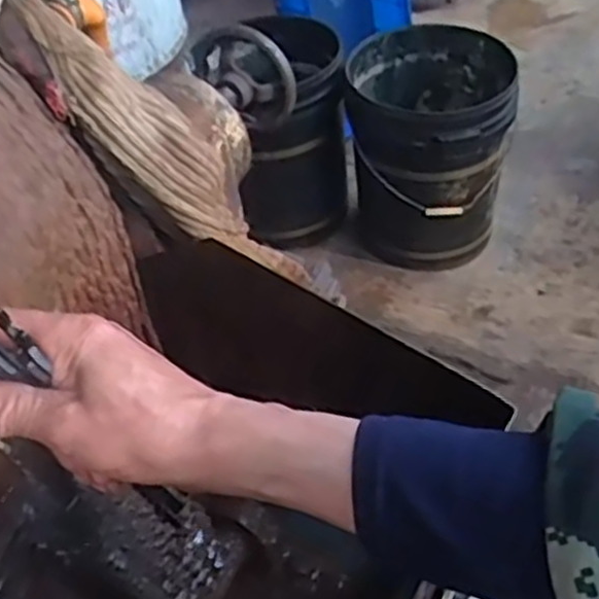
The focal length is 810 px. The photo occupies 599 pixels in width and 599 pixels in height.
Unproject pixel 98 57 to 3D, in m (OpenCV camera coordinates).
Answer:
(-0.137, -0.165, 0.572)

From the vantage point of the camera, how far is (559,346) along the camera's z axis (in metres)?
1.731

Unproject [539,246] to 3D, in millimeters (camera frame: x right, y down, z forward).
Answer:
(589, -130, 1984)

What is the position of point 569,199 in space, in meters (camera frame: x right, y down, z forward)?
(0.708, -0.262, 2.122)

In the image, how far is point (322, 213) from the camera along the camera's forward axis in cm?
203.4

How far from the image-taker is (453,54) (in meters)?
1.861

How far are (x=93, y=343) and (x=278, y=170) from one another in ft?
5.105

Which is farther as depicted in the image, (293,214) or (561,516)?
(293,214)

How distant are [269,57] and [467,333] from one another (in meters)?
1.040

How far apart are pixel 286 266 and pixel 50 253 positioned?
0.691 feet

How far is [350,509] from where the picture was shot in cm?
34.7

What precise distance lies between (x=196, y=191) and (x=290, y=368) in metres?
0.148

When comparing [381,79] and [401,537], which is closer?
[401,537]

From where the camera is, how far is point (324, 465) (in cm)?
34.5

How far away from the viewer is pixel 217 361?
649mm

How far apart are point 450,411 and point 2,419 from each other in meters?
0.286

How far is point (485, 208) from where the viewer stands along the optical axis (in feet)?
6.181

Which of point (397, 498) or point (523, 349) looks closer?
point (397, 498)

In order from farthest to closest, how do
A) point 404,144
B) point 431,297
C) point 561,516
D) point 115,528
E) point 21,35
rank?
1. point 431,297
2. point 404,144
3. point 21,35
4. point 115,528
5. point 561,516

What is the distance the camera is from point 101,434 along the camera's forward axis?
35.6 centimetres

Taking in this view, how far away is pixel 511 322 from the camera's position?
179.1cm

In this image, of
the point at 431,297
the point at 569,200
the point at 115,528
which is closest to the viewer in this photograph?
the point at 115,528

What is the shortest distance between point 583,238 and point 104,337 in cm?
178.6
